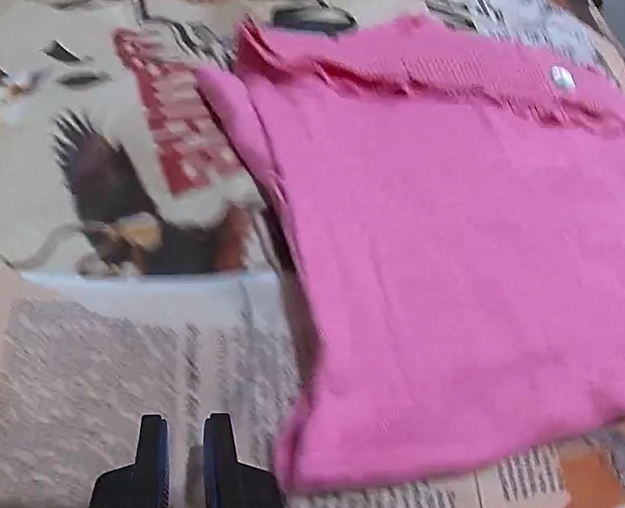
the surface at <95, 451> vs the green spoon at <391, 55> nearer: no green spoon in view
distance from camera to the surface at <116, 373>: 149 mm
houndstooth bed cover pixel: not in view
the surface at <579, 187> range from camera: 225 mm
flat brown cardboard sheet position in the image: not in this picture
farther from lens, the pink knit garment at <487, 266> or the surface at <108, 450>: the pink knit garment at <487, 266>
